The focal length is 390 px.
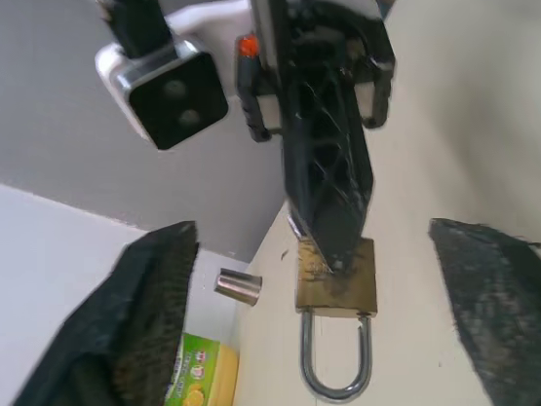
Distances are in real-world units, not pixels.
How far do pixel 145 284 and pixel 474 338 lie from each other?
0.07 m

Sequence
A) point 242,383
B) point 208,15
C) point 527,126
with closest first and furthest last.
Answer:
1. point 208,15
2. point 527,126
3. point 242,383

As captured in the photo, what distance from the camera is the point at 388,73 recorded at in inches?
5.37

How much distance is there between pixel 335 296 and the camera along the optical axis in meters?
0.11

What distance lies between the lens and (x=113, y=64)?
0.486 ft

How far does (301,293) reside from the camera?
0.375ft

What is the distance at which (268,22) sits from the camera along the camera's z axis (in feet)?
0.38

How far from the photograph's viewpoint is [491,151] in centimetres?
23.6

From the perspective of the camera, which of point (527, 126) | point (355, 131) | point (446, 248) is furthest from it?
point (527, 126)

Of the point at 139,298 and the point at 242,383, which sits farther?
the point at 242,383

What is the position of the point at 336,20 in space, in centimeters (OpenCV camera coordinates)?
(2.5, -6.9, 14.3)

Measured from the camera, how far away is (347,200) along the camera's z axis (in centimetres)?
11.1

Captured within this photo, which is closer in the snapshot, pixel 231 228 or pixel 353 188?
pixel 353 188

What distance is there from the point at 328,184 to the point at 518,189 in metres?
0.15

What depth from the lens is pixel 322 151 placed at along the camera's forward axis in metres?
0.12

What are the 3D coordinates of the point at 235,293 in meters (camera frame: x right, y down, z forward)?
(-0.060, 0.158, 0.672)

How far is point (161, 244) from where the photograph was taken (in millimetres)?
83

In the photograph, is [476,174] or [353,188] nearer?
[353,188]

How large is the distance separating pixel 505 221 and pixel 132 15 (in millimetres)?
209

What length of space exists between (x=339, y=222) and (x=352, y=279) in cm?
1.8

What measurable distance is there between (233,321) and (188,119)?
0.69 metres

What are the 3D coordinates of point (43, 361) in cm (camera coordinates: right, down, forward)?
(-3.5, 2.5, 6.0)

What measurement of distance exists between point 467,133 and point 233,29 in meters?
0.19
